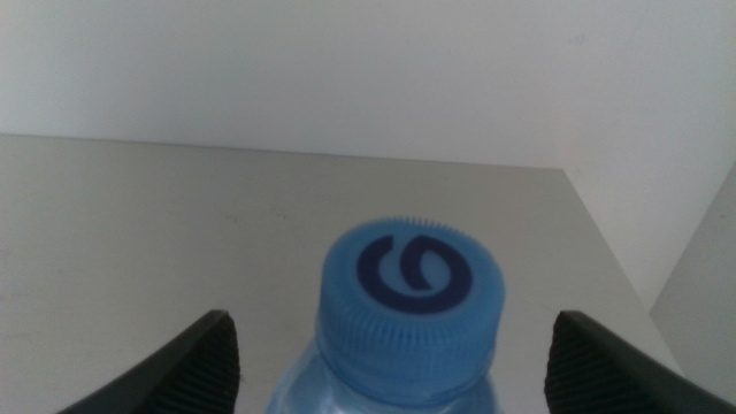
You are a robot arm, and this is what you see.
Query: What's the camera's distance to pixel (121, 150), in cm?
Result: About 39.8 centimetres from the camera.
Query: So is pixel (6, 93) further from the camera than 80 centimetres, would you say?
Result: no
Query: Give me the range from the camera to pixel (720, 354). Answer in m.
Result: Roughly 0.436 metres from the viewpoint.
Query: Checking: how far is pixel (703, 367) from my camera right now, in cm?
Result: Roughly 45.5 centimetres.
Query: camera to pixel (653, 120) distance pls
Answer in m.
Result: Somewhere near 0.400 metres.
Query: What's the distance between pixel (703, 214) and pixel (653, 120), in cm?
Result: Approximately 11.9 centimetres.
